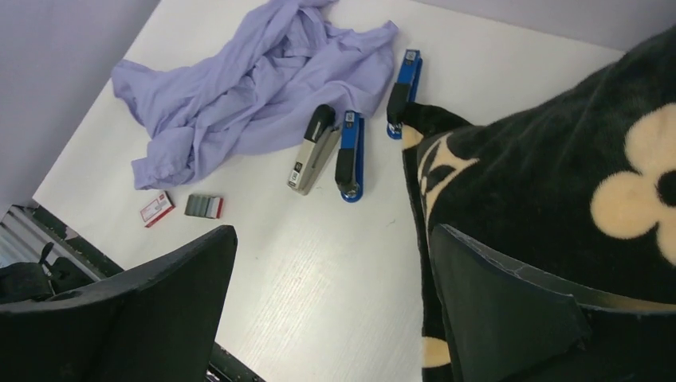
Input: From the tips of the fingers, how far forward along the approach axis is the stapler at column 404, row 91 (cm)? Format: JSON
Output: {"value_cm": 37.3}
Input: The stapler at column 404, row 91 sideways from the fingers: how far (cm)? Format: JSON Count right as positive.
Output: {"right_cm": 10.6}
